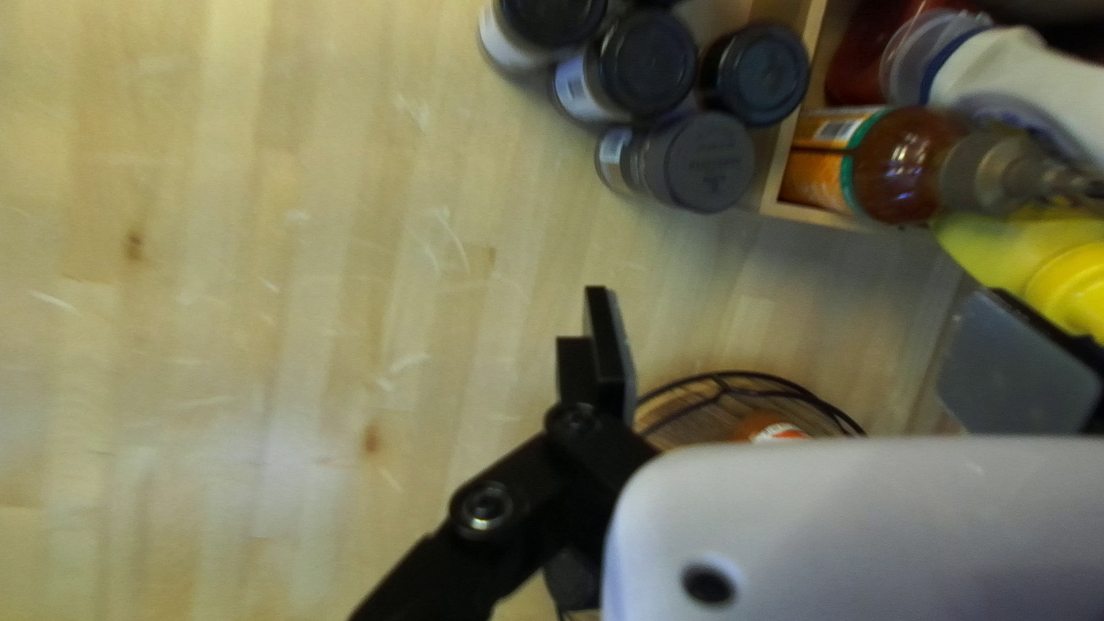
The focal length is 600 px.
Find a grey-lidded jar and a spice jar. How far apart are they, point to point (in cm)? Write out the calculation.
Grey-lidded jar: at (680, 163), depth ~ 25.9 cm
Spice jar: at (753, 74), depth ~ 26.1 cm
Offset across the image ~ 5.0 cm
Depth offset = 26.1 - 25.9 = 0.2 cm
Straight-line distance = sqrt(offset across the image**2 + depth offset**2) = sqrt(5.0**2 + 0.2**2) = 5.0 cm
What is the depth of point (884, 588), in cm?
6.2
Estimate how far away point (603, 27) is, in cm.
25.7
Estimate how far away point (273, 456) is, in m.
0.370
